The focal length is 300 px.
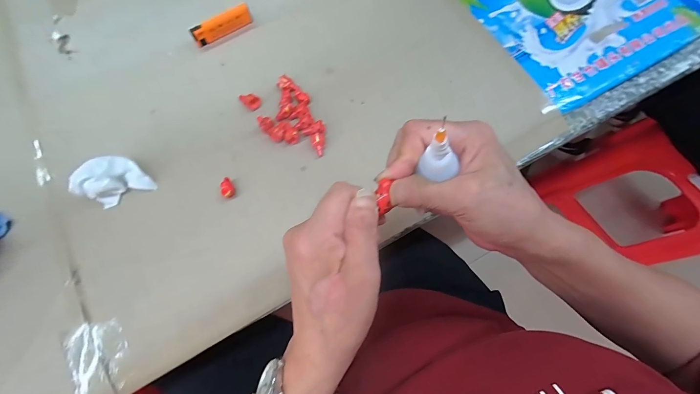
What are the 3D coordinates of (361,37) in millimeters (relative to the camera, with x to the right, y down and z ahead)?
(15, -214, 406)

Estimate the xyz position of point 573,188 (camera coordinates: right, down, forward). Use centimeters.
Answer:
(67.3, -2.6, 91.1)

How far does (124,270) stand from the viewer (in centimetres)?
31.3

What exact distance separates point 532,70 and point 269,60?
0.336m

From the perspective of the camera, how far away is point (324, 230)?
0.187 metres

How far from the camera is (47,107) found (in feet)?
1.197

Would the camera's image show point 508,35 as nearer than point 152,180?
No

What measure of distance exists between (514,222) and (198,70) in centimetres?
39.5

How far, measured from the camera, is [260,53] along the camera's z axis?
400 millimetres

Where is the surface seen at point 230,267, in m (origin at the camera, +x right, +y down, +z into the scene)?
(-0.126, 0.074, 0.317)

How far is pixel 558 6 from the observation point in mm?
408

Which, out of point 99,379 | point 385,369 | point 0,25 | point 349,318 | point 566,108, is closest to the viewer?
point 349,318

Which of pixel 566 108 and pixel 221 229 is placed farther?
pixel 566 108

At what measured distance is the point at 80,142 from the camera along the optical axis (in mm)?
342

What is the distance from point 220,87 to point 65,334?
30.3 cm

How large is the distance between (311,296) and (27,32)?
0.546 m

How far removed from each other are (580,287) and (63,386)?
45.9cm

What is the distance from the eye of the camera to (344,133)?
36.2cm

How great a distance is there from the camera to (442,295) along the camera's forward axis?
366 millimetres

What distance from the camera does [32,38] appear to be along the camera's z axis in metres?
0.404

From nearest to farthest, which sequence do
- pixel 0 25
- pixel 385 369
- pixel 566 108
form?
pixel 385 369 → pixel 566 108 → pixel 0 25

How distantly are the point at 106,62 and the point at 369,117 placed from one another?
0.351 m
